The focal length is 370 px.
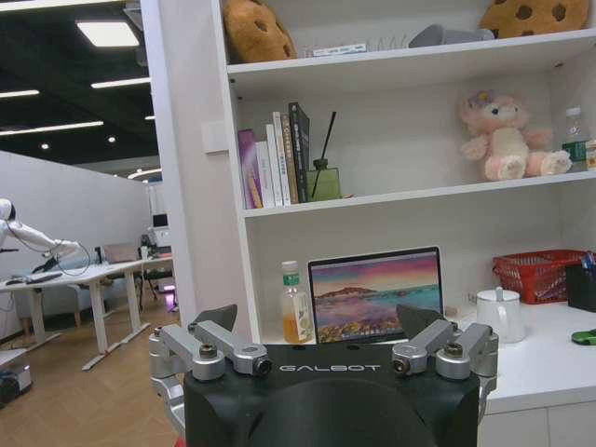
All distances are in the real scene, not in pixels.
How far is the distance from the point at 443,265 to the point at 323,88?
65.4 centimetres

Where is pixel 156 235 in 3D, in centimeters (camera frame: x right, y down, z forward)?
(-201.1, 8.5, 517.1)

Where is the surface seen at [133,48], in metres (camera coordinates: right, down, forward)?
(-2.476, -2.700, 5.437)

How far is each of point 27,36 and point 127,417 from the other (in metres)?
5.019

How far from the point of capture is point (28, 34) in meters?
4.680

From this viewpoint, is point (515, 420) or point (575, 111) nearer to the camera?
point (515, 420)

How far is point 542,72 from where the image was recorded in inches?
44.20

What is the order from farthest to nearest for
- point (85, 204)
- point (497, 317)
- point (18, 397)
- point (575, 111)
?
point (85, 204) → point (18, 397) → point (575, 111) → point (497, 317)

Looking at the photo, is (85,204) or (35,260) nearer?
(35,260)

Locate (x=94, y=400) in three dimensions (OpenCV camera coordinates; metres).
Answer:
(-1.347, 1.131, 2.394)

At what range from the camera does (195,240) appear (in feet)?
3.721

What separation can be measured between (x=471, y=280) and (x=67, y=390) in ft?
9.181

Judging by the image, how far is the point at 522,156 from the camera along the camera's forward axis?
0.984 m

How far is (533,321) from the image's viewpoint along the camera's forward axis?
881 millimetres

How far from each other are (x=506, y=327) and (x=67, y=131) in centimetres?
707.5

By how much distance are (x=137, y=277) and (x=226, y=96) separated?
488.1 centimetres

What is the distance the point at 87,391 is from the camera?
253.4 centimetres

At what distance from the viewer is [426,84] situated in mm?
1106

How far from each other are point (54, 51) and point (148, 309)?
3.916 m

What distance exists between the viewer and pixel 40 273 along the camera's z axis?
10.476 feet

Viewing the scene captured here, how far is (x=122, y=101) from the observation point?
6.572 metres

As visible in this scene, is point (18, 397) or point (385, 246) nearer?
point (385, 246)

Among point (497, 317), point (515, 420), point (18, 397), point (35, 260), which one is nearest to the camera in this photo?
point (515, 420)
